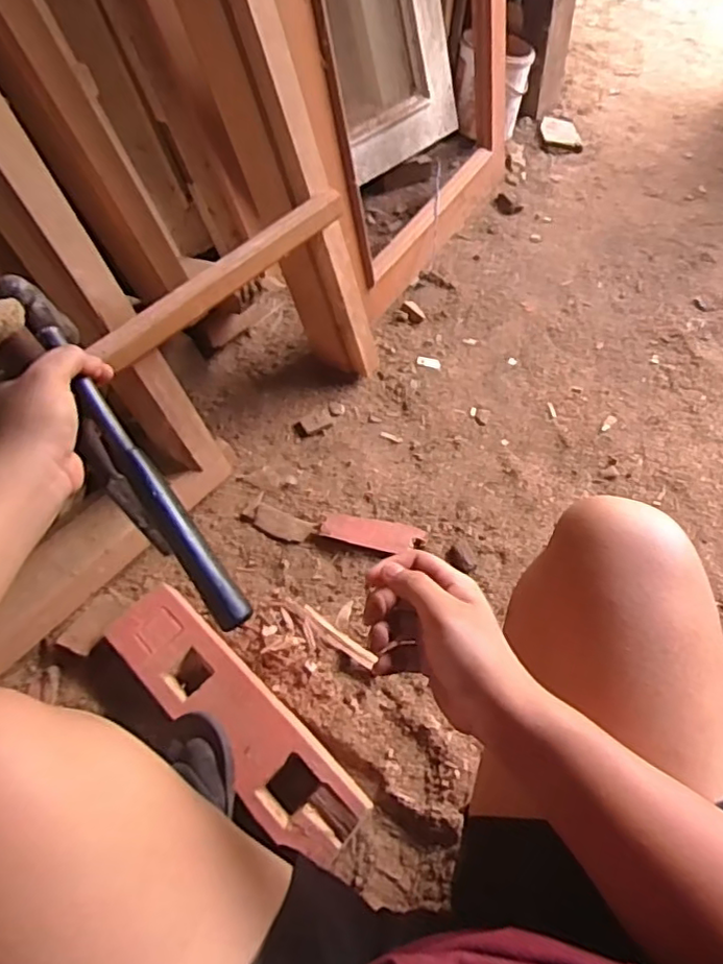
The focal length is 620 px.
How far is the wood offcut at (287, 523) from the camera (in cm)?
96.2
